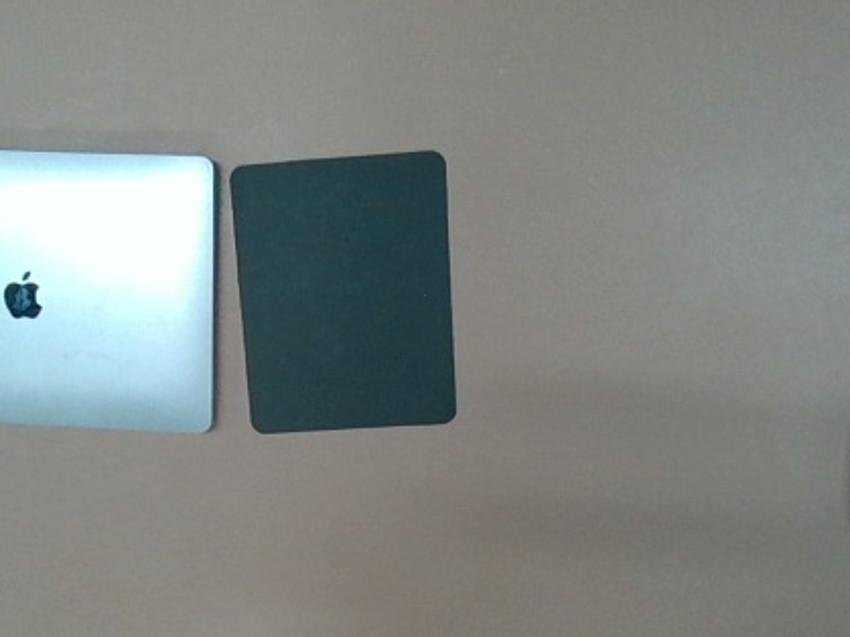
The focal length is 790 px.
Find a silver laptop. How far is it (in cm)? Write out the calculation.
Position in the image: (29, 287)
Edge pixels: (15, 420), (23, 152)
Span in the image = √((23 − 15)² + (420 − 152)²) = 268 px
Actual span ≈ 21.0 cm
Distance from the camera = focal length × actual span ÷ span in the image = 790 × 21.0 ÷ 268 = 61.9 cm
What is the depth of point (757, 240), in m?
0.593
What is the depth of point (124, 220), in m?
0.603
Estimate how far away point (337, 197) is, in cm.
59.8
